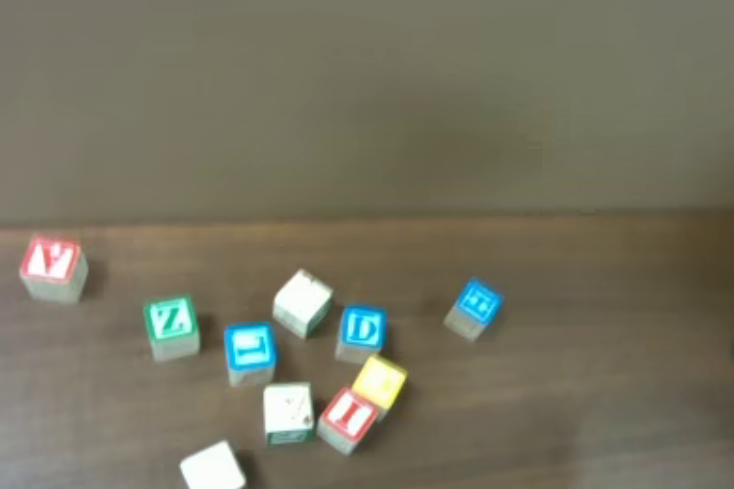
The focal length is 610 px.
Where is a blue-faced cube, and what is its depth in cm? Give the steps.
Location: (475, 311)
Edge pixels: (459, 334), (489, 289)
Size in pixels = √((489 - 459)² + (334 - 289)²) = 54 px
True size ≈ 4.3 cm
Depth = focal length · true size / size in pixels = 610 · 4.3 / 54 = 48.6 cm
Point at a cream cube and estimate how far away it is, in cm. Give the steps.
Location: (287, 397)
Edge pixels: (285, 385), (291, 443)
Size in pixels = √((291 - 285)² + (443 - 385)²) = 58 px
True size ≈ 3.9 cm
Depth = focal length · true size / size in pixels = 610 · 3.9 / 58 = 41.0 cm
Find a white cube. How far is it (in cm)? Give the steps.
Location: (303, 298)
Edge pixels: (285, 327), (317, 281)
Size in pixels = √((317 - 285)² + (327 - 281)²) = 56 px
True size ≈ 4.1 cm
Depth = focal length · true size / size in pixels = 610 · 4.1 / 56 = 44.7 cm
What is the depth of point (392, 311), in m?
0.49
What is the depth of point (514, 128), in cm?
47.9
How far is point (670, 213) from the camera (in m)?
0.64
